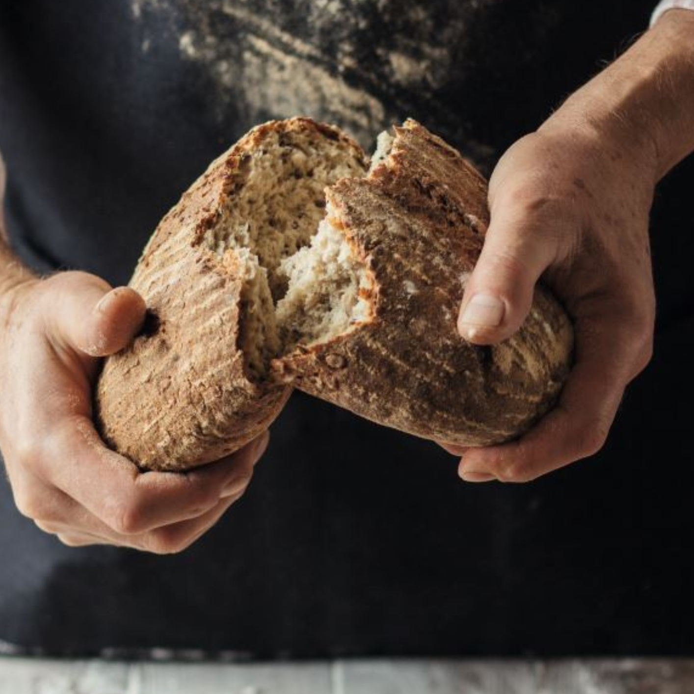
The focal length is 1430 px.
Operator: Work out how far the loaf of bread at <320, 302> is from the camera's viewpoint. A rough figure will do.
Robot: Around 25 inches.
